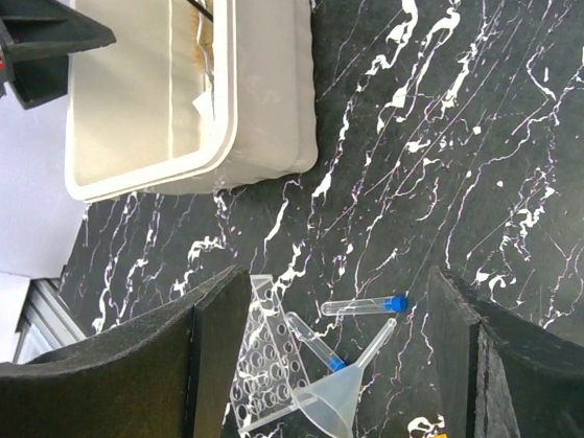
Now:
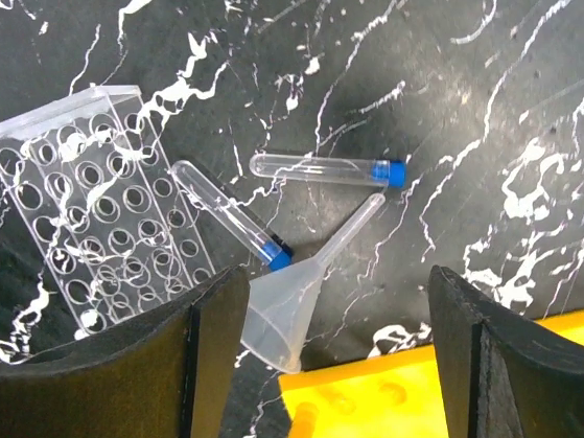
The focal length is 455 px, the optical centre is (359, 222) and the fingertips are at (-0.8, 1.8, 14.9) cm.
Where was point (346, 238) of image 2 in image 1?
[376, 347]
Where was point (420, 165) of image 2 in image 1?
[414, 297]
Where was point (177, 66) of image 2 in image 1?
[288, 261]
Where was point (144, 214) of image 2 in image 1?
[272, 345]
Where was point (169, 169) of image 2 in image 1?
[285, 318]
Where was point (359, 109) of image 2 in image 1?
[375, 268]
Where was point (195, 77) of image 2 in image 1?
[296, 265]
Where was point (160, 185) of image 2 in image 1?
[280, 328]
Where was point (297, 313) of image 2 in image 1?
[348, 402]
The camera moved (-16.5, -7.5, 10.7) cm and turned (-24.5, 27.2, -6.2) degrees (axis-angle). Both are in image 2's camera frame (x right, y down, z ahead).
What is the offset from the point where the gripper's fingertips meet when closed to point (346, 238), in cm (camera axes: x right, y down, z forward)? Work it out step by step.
In image 1: (376, 347)
Lens distortion: small
With the camera's turn undone = (376, 347) rotated by (24.5, -27.2, 6.2) degrees = (141, 136)
Parallax in x = 141 - 346 = -205 px
Pixels from centre = 141 - 359 = -218 px
Depth = (focal length * move right - pixels from centre * move ahead) / parallax = (455 * (-16.5) - (-218) * 10.7) / (-205) = (-7507.5 - (-2332.6)) / (-205) = -5174.9 / (-205) = 25.2 cm
Right of the camera = (x - centre x) * depth / focal length = (346 - 359) * 25.2 / 455 = -0.7 cm
Down from the camera = (y - centre y) * depth / focal length = (238 - 222) * 25.2 / 455 = 0.9 cm
From the fingertips = (right, down, depth) - fingertips = (-0.7, 0.9, 25.2) - (-0.8, 1.8, 14.9) = (0.1, -0.9, 10.3) cm
Between the fingers? no
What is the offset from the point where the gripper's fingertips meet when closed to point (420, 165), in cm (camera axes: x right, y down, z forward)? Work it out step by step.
In image 1: (414, 297)
Lens distortion: small
With the camera's turn undone = (414, 297) rotated by (24.5, -27.2, 6.2) degrees = (188, 87)
Parallax in x = 188 - 420 = -232 px
Pixels from centre = 188 - 359 = -171 px
Depth = (focal length * move right - pixels from centre * move ahead) / parallax = (455 * (-16.5) - (-171) * 10.7) / (-232) = (-7507.5 - (-1829.7)) / (-232) = -5677.8 / (-232) = 24.5 cm
Right of the camera = (x - centre x) * depth / focal length = (420 - 359) * 24.5 / 455 = 3.3 cm
Down from the camera = (y - centre y) * depth / focal length = (165 - 222) * 24.5 / 455 = -3.1 cm
From the fingertips = (right, down, depth) - fingertips = (3.3, -3.1, 24.5) - (-0.8, 1.8, 14.9) = (4.1, -4.9, 9.6) cm
Between the fingers? no
